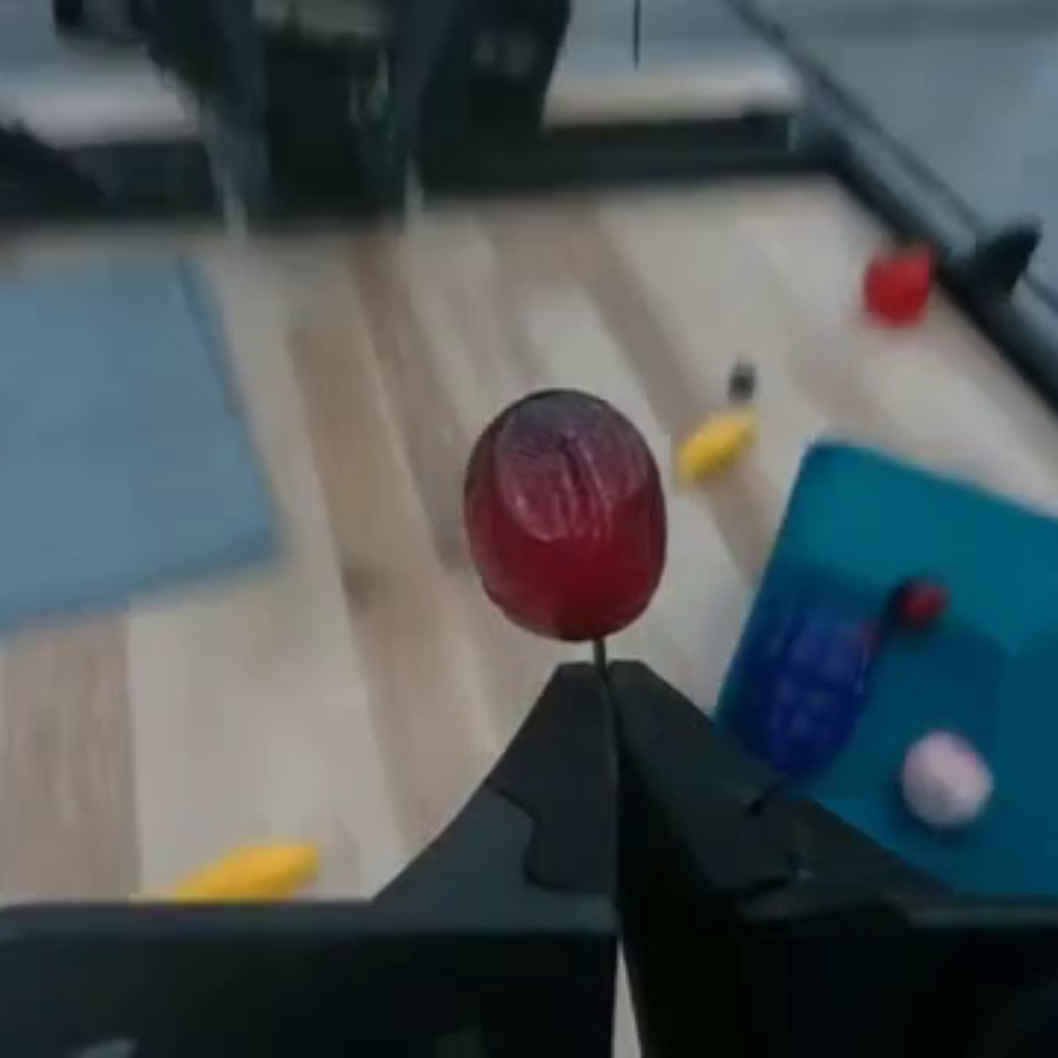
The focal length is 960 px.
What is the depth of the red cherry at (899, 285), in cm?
56.5
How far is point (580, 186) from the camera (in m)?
0.636
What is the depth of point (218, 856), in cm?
32.4
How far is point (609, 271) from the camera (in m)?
0.577
